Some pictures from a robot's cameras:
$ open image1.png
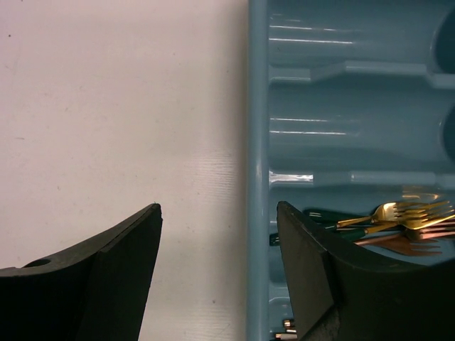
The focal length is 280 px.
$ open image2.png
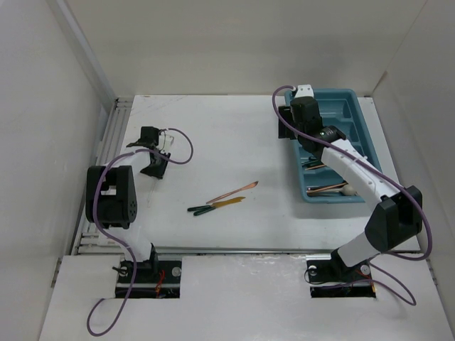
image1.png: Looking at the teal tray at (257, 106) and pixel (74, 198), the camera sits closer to the teal tray at (257, 106).
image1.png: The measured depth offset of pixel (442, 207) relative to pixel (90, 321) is two hundred fifty-nine millimetres.
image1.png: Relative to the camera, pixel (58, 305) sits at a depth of sixty-one millimetres.
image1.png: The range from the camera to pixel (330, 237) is ninety-three millimetres.
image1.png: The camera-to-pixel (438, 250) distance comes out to three hundred thirty-eight millimetres.
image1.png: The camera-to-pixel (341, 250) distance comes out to eighty-two millimetres.
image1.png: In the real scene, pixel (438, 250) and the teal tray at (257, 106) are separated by two hundred eighty-six millimetres, point to point.
